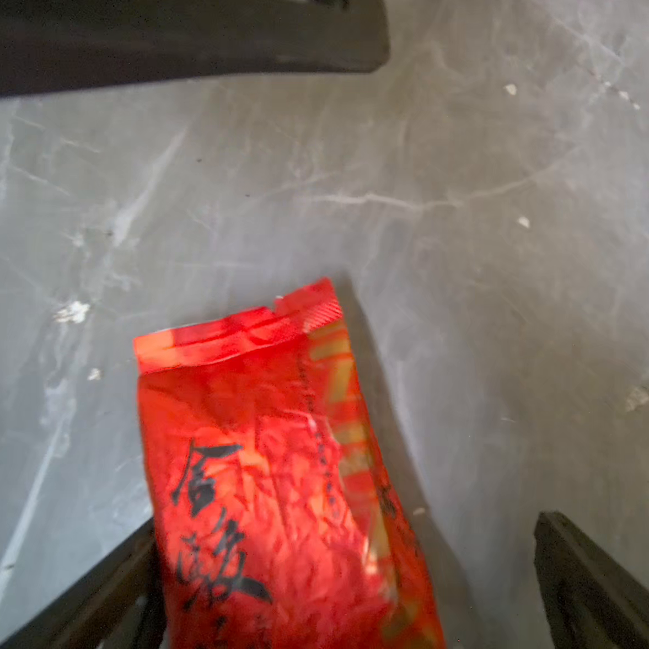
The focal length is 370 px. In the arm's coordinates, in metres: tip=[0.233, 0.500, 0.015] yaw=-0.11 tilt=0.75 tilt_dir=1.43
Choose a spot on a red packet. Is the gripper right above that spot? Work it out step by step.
Red packet: at (296, 567)
Going straight down, the gripper lands at: (355, 531)
Error right in the picture ≈ -0.013 m
Error up in the picture ≈ -0.002 m
Picture right, in the arm's axes = (cos(yaw), sin(yaw)) = (cos(-0.11), sin(-0.11)) = (0.994, -0.110)
Picture up, in the arm's axes = (-sin(yaw), cos(yaw)) = (0.110, 0.994)
Move = error right * picture right + error up * picture up = -0.013 * (0.994, -0.110) + (-0.002) * (0.110, 0.994) = (-0.013, -0.001) m
Goal = tip + move = (0.233, 0.500) + (-0.013, -0.001) = (0.220, 0.499) m
Distance to move = sqrt((-0.013)^2 + (-0.001)^2) = 0.013 m
Lined up (within 0.02 m)? 0.013 < 0.02, so yes
